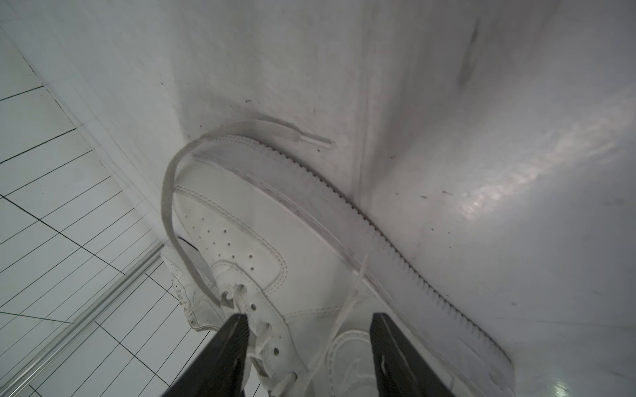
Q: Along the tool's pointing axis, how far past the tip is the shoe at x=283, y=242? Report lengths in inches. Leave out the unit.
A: 1.4
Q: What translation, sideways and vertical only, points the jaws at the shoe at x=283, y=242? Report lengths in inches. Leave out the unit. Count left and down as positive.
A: (0.6, -0.6)
